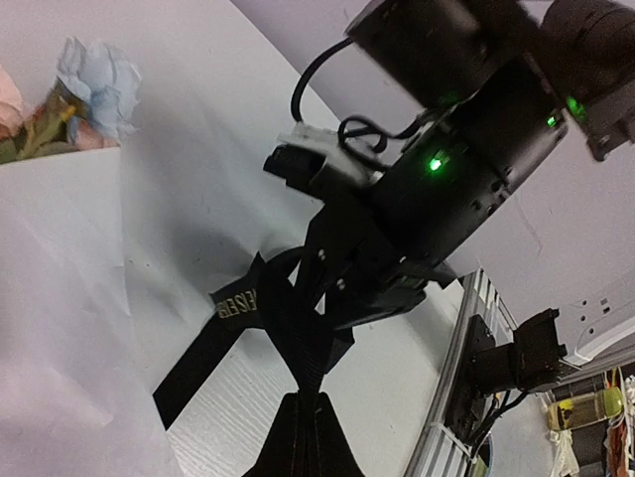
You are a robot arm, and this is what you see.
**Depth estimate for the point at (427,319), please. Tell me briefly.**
41.0 centimeters or so.

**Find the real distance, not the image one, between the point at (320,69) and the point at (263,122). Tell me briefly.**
Looks like 18.5 centimeters.

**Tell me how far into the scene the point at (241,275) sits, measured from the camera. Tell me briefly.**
Depth: 27.2 centimeters.

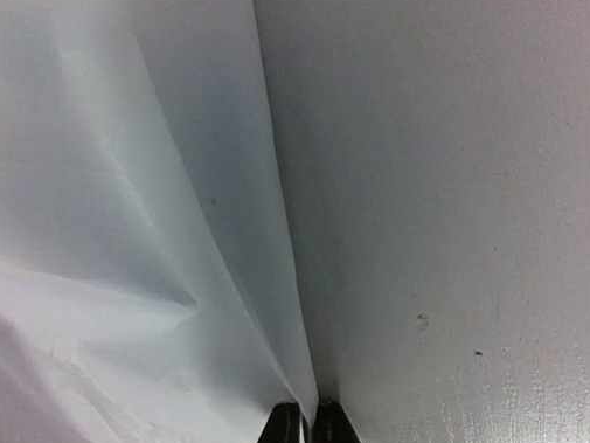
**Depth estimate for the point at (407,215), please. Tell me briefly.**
6.6 centimeters or so.

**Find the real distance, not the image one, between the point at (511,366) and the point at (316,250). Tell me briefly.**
Looks like 4.5 centimeters.

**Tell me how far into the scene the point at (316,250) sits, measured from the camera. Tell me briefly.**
Depth: 7.7 centimeters.

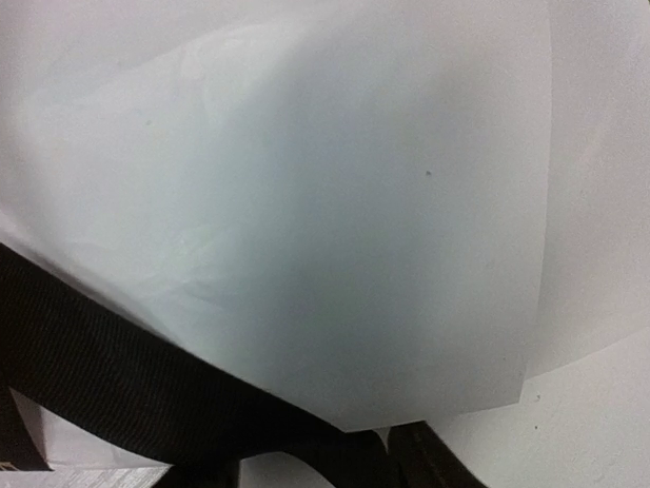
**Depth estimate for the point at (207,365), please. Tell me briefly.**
9.5 centimeters or so.

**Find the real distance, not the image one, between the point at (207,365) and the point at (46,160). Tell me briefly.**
Looks like 8.8 centimeters.

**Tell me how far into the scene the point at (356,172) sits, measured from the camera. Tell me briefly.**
Depth: 12.0 centimeters.

